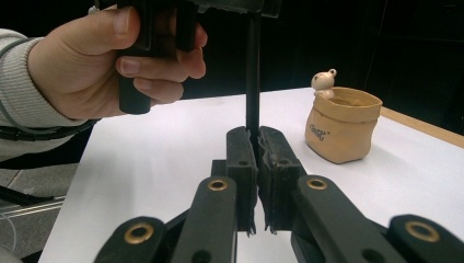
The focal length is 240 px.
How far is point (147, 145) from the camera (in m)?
0.334
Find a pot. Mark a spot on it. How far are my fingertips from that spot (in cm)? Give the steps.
Where the fingertips would meet: at (250, 145), depth ≈ 11.2 cm
Pot: at (341, 127), depth ≈ 27.6 cm
Ahead = object depth − fingertip depth = 27.6 − 11.2 = 16.4 cm
Right of the fingertips ≈ 11.9 cm
Down from the fingertips ≈ -1.1 cm
Straight-line distance = √(ahead² + right² + down²) = √(16.4² + 11.9² + (-1.1)²) = 20.3 cm
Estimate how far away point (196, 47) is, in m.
0.169
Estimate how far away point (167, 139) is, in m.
0.347
